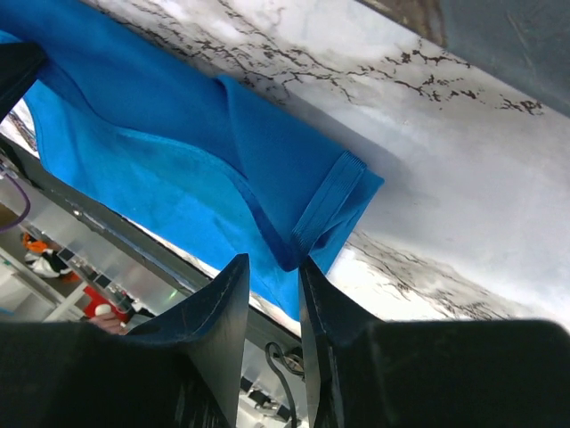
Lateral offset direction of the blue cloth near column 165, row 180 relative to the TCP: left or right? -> I'd say left.
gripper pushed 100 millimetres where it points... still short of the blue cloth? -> No.
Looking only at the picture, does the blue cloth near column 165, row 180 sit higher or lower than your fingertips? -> The blue cloth near column 165, row 180 is higher in the picture.
